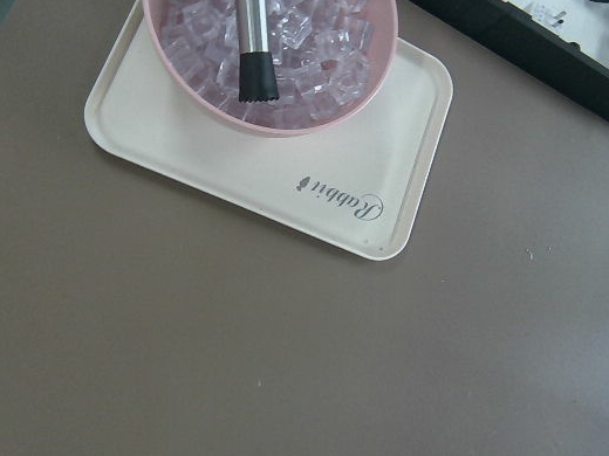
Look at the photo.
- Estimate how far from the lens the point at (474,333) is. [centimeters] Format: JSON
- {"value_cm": 53.7}
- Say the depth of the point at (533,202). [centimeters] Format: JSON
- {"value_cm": 57.9}
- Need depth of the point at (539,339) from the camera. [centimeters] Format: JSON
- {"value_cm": 55.8}
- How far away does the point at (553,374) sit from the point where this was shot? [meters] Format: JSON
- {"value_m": 0.557}
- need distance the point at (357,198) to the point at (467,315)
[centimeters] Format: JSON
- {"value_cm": 16.2}
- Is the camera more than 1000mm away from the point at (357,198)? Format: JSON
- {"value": false}
